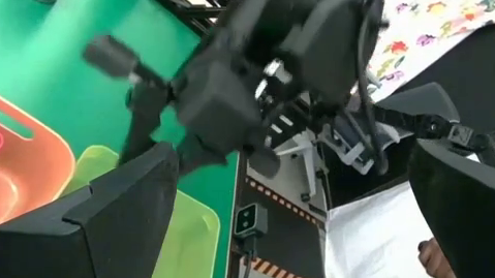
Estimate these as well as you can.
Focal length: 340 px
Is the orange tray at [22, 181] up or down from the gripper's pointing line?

Move down.

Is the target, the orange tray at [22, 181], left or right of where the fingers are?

For the orange tray, it's left.

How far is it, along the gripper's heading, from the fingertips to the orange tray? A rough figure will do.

19 cm ahead.

